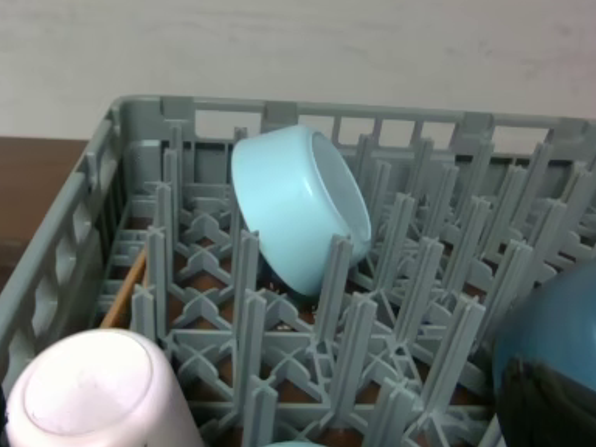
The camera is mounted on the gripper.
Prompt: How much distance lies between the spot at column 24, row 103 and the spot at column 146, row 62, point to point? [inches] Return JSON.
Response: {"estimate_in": 6.0}

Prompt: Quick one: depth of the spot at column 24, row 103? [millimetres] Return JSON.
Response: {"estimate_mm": 548}

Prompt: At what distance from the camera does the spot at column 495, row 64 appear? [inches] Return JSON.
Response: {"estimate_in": 23.9}

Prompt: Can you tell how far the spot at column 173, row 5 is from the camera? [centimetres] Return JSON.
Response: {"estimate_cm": 52.3}

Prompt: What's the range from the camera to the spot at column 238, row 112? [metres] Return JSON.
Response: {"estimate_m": 0.462}

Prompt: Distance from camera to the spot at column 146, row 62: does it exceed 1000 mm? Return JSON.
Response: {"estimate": false}

